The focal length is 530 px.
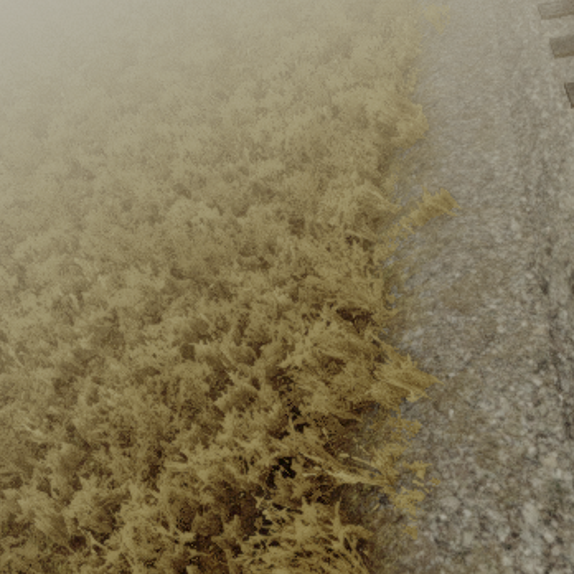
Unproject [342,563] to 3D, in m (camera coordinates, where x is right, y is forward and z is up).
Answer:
(0.32, 3.24, -1.60)

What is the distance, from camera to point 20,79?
43.7 feet

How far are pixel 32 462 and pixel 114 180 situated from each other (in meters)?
4.64

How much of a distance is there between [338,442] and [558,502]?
1.61 metres

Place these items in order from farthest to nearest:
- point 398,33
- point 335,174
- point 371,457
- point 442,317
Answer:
point 398,33 > point 335,174 > point 442,317 > point 371,457

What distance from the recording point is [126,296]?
5.75 meters

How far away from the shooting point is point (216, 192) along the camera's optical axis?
6871 mm

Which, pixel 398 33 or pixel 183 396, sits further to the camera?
pixel 398 33

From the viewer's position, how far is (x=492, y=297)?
4265 mm

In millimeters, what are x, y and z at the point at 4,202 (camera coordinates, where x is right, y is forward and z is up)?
(-4808, 8807, 1474)

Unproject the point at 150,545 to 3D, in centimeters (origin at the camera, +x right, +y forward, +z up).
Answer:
(-94, 378, -176)

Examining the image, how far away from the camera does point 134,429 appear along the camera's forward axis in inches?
184

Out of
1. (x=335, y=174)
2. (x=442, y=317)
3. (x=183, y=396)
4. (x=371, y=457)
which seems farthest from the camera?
(x=335, y=174)

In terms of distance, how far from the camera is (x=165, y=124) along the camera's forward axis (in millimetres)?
8278

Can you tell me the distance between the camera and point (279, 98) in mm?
8092

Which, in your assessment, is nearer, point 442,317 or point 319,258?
point 442,317

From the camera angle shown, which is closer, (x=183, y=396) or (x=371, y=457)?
(x=371, y=457)

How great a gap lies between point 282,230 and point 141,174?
3.30 meters

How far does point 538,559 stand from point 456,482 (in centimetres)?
57

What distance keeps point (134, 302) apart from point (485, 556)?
13.4 ft

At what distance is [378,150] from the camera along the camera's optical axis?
680 centimetres

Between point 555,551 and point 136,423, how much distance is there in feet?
11.0

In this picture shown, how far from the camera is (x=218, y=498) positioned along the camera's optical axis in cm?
413
